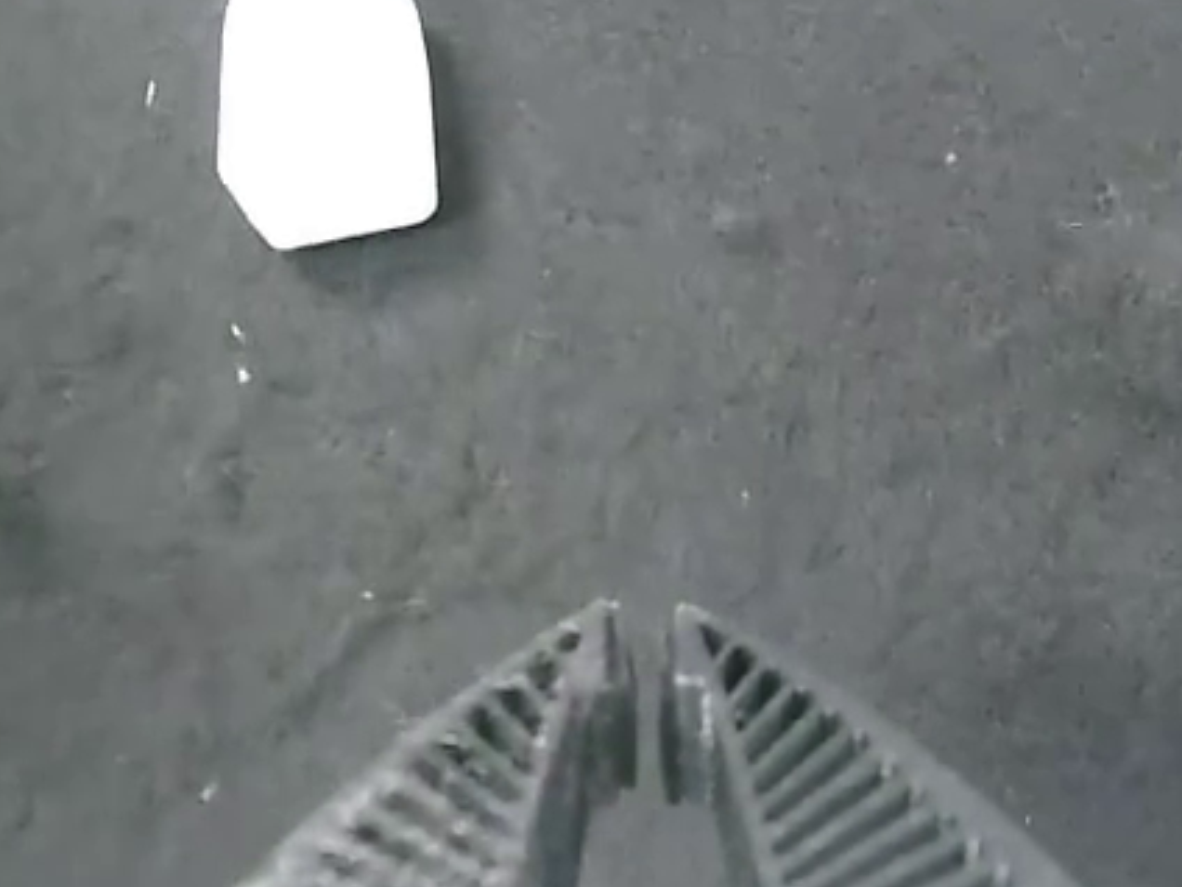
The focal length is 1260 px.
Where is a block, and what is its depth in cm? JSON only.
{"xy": [324, 96], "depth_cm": 20.1}
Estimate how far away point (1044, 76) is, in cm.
21.5
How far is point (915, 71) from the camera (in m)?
0.217
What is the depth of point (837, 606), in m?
0.185
